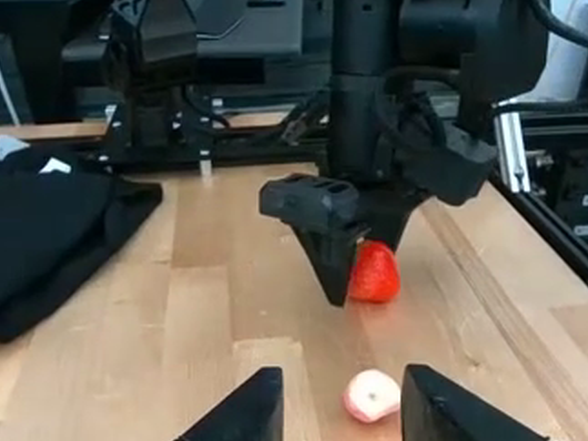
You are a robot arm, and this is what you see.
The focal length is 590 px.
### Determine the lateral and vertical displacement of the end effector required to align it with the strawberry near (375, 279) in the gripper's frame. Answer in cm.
right by 5.1 cm and down by 8.1 cm

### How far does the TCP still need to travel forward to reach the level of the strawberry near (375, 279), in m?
approx. 0.311 m

